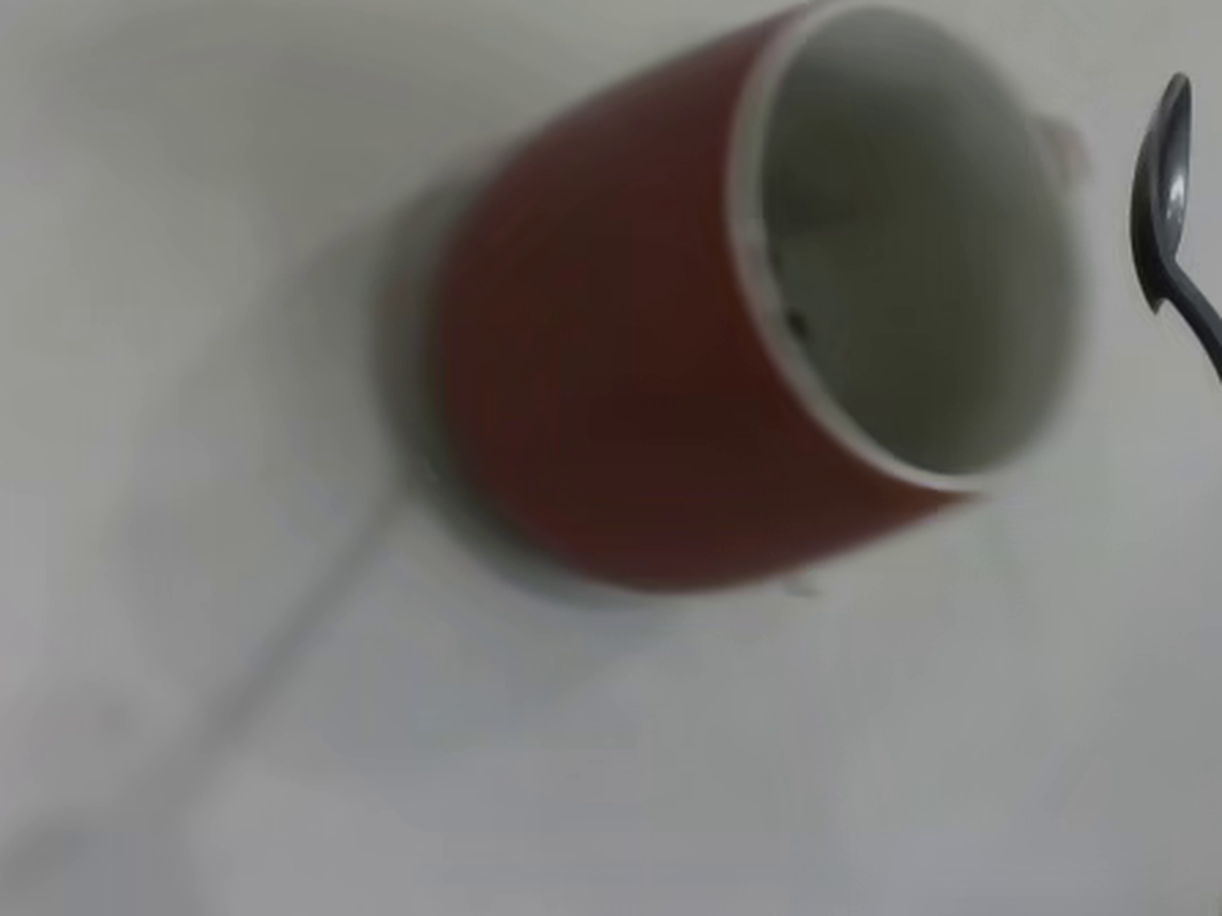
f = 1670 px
| the red cup at (758, 302) est. width | 114 mm |
| depth reading for the red cup at (758, 302) | 231 mm |
